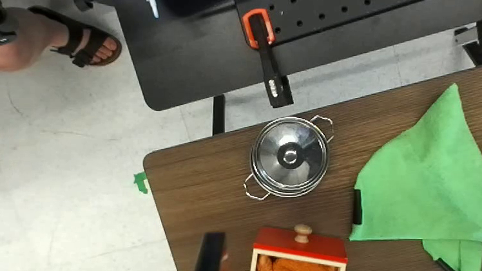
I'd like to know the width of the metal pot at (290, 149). 4.1 in, roughly.
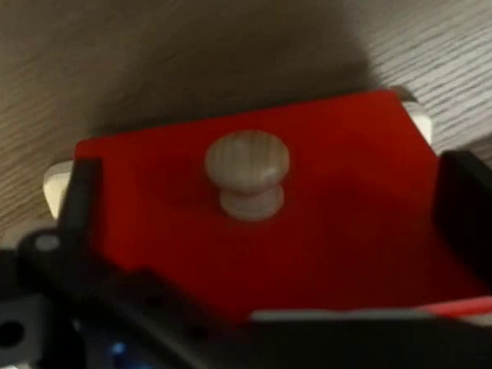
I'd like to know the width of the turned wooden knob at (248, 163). 0.9 in, roughly.
